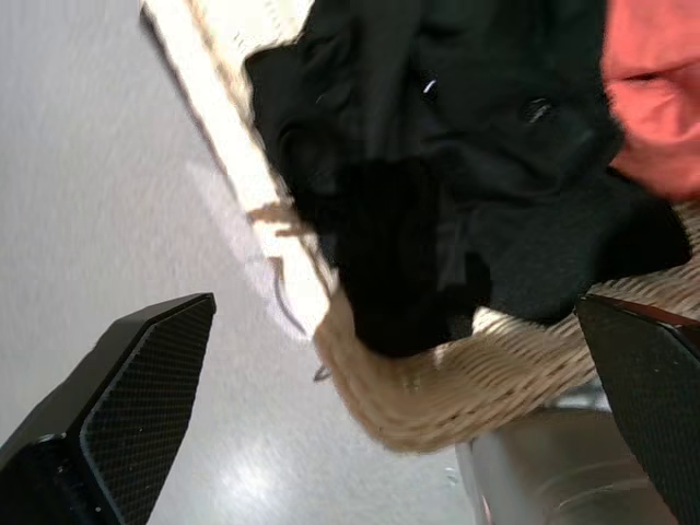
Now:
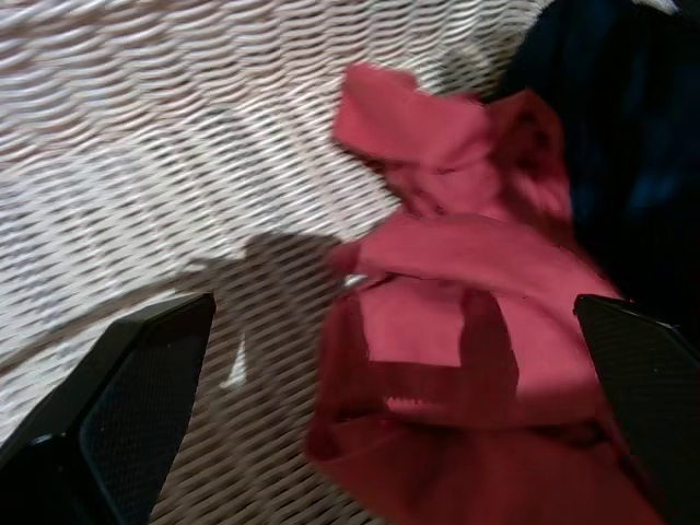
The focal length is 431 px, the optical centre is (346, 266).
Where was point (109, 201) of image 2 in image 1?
out of view
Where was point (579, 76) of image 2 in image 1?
out of view
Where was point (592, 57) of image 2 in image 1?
out of view
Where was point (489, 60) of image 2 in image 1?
out of view
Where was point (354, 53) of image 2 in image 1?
out of view
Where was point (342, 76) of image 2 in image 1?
out of view
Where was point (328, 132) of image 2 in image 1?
out of view
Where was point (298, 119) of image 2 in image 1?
out of view
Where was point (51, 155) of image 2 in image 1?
out of view
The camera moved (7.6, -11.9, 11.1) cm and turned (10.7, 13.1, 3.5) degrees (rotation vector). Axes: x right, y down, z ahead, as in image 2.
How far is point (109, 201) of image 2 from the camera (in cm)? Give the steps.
Same point in image 1: out of view, so can't triangulate
Estimated depth ~ 19.3 cm
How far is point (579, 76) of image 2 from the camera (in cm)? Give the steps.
Same point in image 1: out of view, so can't triangulate
Estimated depth ~ 20.9 cm
